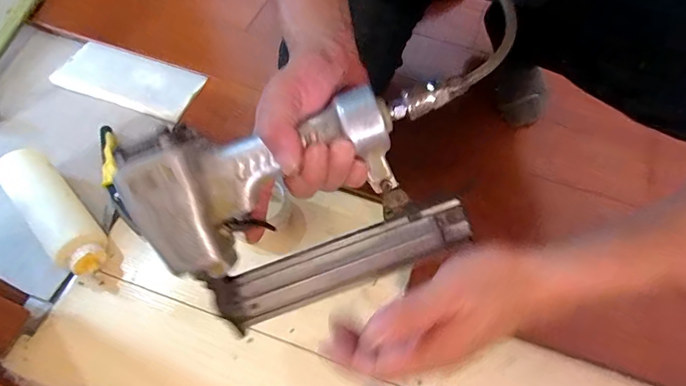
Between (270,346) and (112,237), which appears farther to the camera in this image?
(112,237)

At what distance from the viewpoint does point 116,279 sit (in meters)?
0.516

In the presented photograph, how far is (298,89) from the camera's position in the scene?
29.1 cm

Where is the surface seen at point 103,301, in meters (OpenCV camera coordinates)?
(-0.303, 0.137, 0.525)

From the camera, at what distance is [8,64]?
702mm

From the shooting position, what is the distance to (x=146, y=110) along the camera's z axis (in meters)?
0.656

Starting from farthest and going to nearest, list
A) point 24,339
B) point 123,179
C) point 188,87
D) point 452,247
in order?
point 188,87, point 24,339, point 452,247, point 123,179

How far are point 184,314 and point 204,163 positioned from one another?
0.311m

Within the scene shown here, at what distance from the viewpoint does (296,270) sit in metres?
0.328

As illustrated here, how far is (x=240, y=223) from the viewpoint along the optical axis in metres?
0.319

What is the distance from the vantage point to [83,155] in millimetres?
638

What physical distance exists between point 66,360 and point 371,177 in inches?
17.21

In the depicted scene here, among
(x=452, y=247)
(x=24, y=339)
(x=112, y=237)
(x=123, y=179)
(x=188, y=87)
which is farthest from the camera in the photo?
(x=188, y=87)

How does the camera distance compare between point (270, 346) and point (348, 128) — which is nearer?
point (348, 128)

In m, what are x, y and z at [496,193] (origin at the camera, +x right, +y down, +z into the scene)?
(0.261, 0.001, 0.704)

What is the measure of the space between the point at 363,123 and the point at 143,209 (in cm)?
16.5

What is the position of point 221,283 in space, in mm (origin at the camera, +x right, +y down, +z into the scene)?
(-94, 70, 321)

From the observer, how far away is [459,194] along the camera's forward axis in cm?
70.9

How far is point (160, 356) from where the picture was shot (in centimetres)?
50.0

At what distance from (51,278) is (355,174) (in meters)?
0.467

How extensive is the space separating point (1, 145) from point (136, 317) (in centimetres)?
35.7

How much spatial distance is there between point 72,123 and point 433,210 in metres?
0.613

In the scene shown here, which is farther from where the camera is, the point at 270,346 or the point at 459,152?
the point at 459,152
